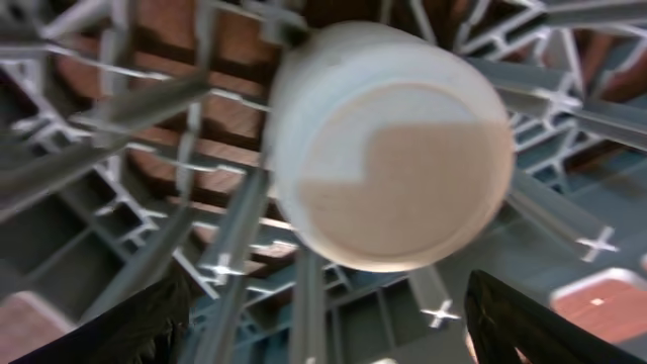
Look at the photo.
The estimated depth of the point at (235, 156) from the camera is 18 cm.
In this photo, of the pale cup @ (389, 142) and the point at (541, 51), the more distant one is the point at (541, 51).
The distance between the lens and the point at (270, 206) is 19 cm.
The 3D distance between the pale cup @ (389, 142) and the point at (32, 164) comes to 9 cm.
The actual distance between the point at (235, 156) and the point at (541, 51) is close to 16 cm.
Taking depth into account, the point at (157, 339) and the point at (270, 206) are 11 cm apart.
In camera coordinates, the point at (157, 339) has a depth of 8 cm.
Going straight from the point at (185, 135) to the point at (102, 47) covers 5 cm.
